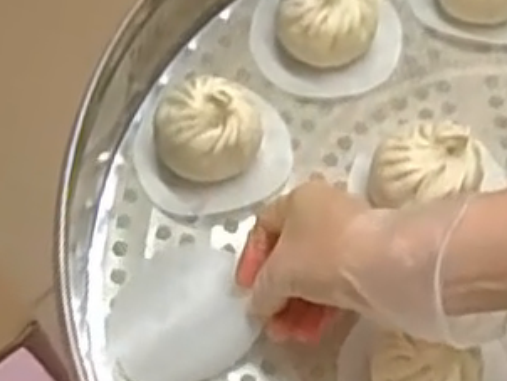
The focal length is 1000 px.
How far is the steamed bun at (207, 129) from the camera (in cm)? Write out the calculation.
Edges: (153, 129), (262, 129)
Physical size ≈ 6.4 cm
Size in pixels = 262 - 153 = 109 px
Distance from the camera = focal length · physical size / size in pixels = 1000 · 6.4 / 109 = 58.7 cm
